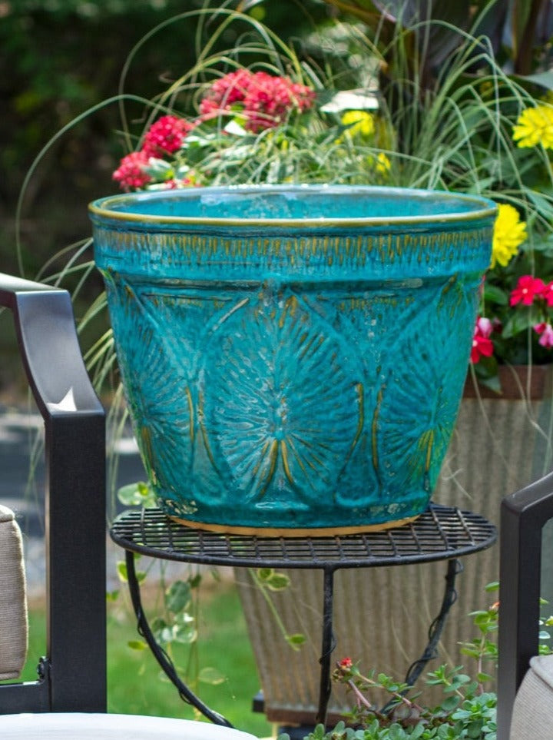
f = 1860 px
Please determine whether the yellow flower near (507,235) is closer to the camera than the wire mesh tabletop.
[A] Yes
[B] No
B
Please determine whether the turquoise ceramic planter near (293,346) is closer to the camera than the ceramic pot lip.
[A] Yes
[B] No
A
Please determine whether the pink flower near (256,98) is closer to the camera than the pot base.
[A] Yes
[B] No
B
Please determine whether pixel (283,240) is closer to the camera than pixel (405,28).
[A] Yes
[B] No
A
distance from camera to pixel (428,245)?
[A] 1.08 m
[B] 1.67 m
B
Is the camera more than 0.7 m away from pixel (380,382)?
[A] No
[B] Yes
B
